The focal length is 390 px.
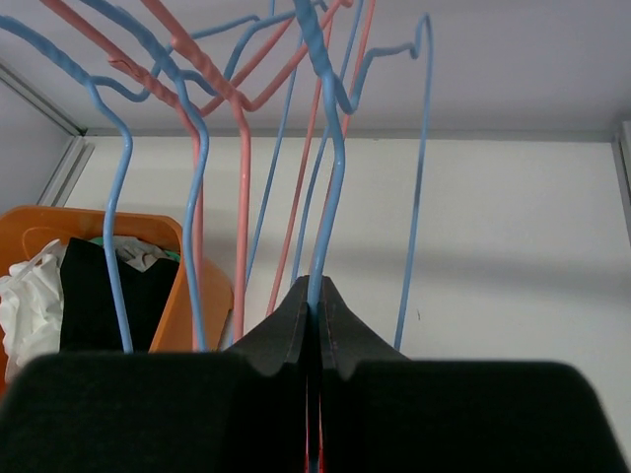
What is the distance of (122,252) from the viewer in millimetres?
541

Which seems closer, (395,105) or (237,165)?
(395,105)

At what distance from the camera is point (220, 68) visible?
0.614 metres

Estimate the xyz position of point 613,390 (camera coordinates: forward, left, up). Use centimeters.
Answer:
(41.4, -32.3, -16.2)

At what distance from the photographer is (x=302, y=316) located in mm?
102

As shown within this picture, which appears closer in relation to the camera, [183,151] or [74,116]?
[183,151]

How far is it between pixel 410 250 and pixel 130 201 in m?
0.550

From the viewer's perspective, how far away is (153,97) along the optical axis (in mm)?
726

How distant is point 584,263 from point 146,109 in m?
0.792

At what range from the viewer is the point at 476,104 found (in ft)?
1.829

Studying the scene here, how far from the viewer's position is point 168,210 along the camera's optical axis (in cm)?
71.4

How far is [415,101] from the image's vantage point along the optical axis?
580mm

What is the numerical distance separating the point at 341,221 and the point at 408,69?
236mm

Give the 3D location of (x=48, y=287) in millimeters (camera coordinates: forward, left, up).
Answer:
(515, 362, -62)

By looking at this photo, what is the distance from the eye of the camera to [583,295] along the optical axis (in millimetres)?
461

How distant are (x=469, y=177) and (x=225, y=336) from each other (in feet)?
1.419

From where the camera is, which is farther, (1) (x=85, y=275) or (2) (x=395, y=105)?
(2) (x=395, y=105)
